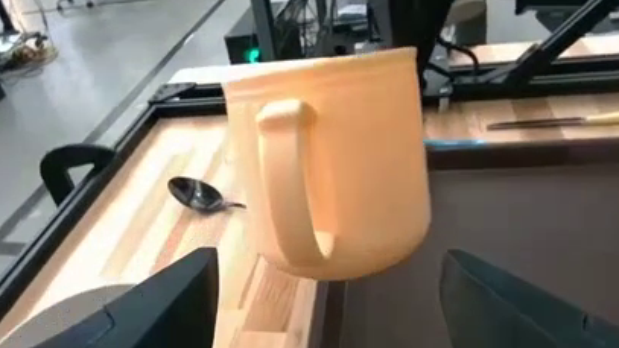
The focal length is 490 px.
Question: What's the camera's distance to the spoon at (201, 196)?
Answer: About 53.9 centimetres.

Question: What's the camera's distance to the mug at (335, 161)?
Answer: About 18.6 centimetres.

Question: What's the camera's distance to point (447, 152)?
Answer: About 53.2 centimetres.

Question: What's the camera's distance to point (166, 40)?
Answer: About 386.5 centimetres.

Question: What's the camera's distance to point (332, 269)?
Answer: About 19.6 centimetres.

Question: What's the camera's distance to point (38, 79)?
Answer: About 363.9 centimetres.

